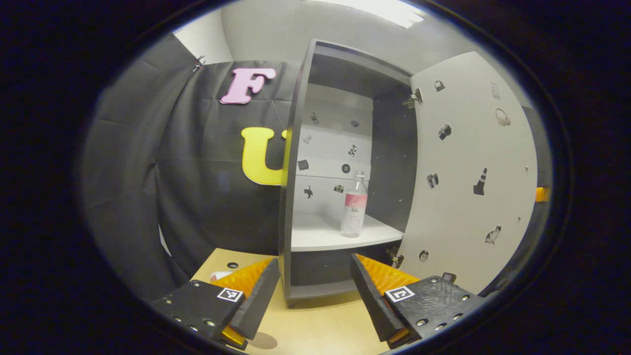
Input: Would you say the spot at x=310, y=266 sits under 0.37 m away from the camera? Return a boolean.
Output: false
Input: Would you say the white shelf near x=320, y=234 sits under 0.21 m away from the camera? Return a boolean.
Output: false
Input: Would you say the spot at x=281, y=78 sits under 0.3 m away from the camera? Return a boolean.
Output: false
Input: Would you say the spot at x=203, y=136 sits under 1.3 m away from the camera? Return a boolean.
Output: true
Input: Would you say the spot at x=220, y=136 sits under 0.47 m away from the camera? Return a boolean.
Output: false
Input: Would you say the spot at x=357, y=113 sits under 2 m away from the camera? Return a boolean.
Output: true
